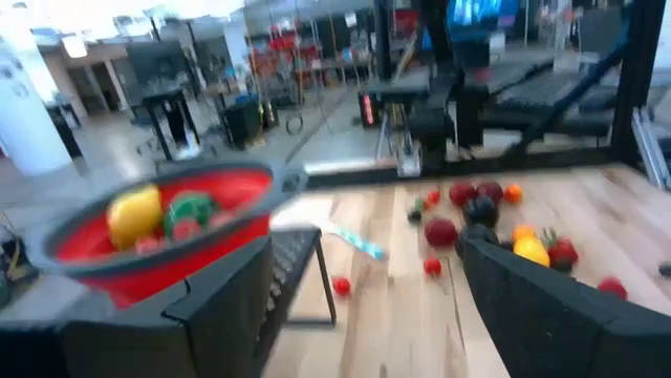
Do you think point [481, 120] or point [325, 87] is closer to the camera? -> Point [481, 120]
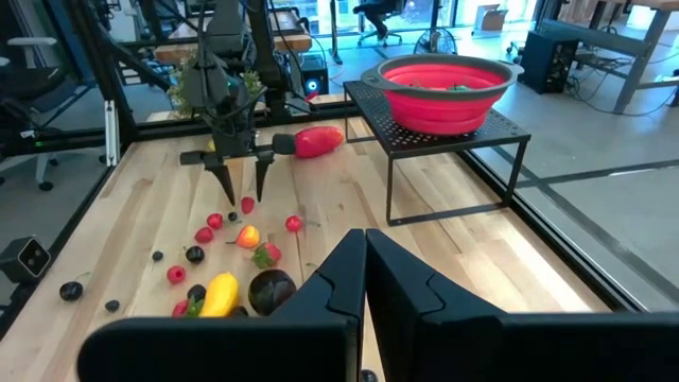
Do you think point [51, 47] or point [333, 272] is closer to the camera? -> Point [333, 272]
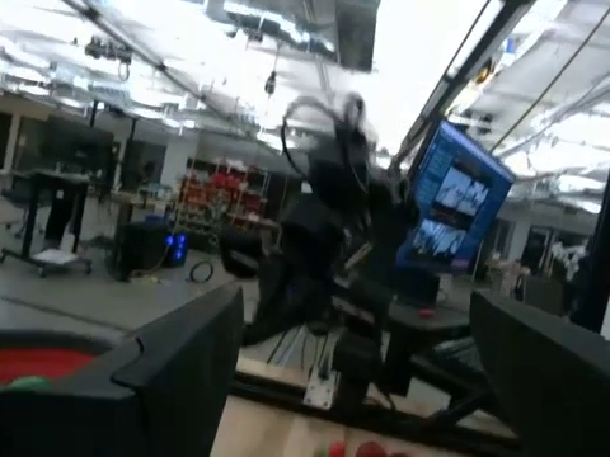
Do you think point [225, 309] or point [564, 229] is closer to the camera? -> Point [225, 309]
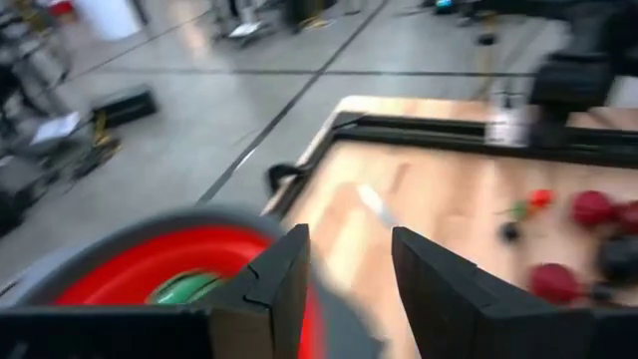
Do you think point [331, 18] or point [162, 98] is closer to the camera? -> Point [162, 98]
